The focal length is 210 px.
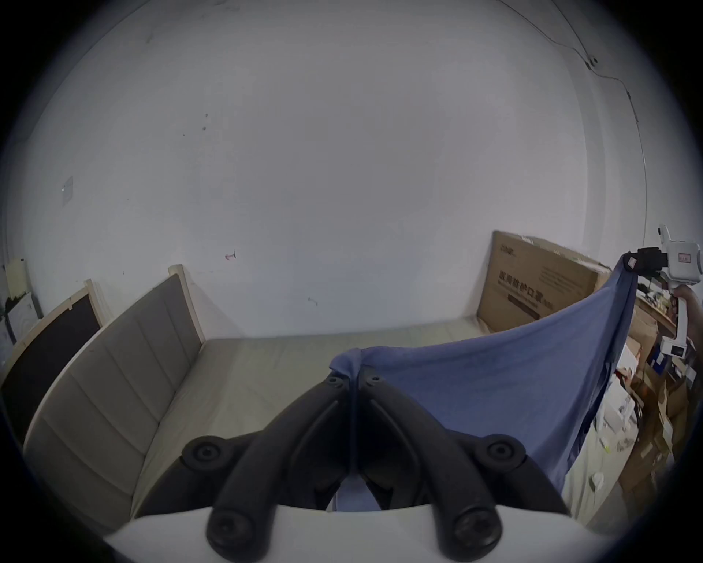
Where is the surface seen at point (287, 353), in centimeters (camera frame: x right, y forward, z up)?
(-26.6, 80.8, -29.5)

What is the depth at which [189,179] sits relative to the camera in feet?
1.963

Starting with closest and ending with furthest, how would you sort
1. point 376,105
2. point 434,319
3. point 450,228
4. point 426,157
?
point 376,105
point 426,157
point 450,228
point 434,319

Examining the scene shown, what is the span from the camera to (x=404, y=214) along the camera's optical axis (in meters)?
0.802

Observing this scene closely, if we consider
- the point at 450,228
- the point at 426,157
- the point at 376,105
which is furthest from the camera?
the point at 450,228

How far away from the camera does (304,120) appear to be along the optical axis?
602 mm

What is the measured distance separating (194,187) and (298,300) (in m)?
0.661

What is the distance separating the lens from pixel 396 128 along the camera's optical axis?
2.160 feet

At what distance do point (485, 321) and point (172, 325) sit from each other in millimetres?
1510

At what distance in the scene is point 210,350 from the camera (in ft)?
2.538

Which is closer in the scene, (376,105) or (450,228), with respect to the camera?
(376,105)

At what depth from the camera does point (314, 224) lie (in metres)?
0.766

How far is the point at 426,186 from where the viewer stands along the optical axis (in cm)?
76.7

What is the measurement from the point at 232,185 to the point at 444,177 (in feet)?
2.815

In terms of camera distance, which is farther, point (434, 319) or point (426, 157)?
point (434, 319)

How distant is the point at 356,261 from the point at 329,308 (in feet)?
0.788

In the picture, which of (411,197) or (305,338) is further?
(305,338)

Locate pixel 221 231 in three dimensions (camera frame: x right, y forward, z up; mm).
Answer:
(-519, 710, 203)

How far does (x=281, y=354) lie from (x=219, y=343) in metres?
0.332

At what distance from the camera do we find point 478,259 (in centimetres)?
94.6

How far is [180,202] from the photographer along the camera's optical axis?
2.051 feet

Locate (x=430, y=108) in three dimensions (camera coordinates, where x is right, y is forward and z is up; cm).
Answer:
(33.0, 62.9, 72.9)

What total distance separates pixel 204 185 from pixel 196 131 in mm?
244
